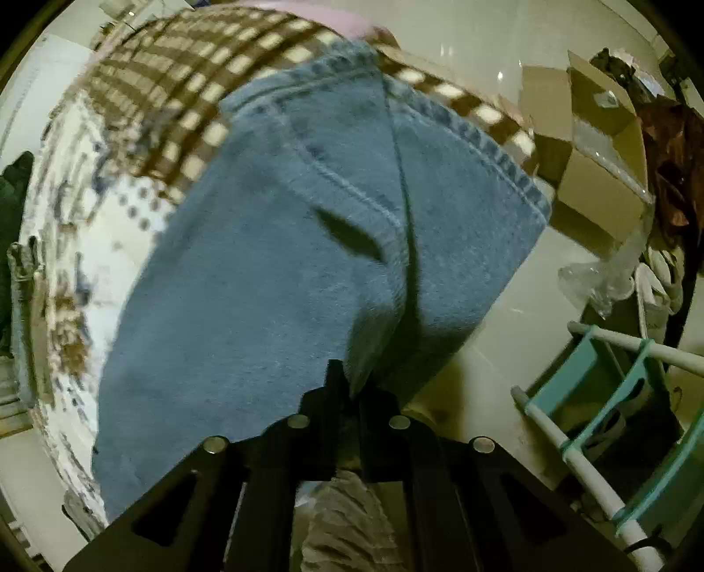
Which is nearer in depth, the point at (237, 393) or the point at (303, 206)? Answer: The point at (303, 206)
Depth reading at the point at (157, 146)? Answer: ~160 mm
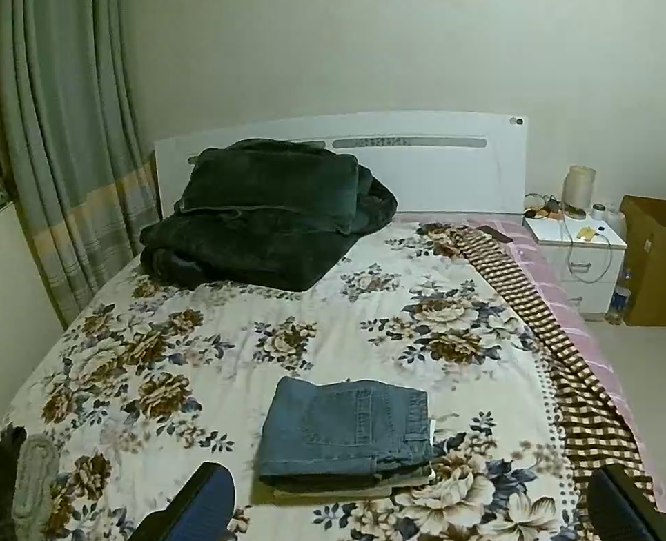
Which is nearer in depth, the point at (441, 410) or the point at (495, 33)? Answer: The point at (441, 410)
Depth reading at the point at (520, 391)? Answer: ~783 mm
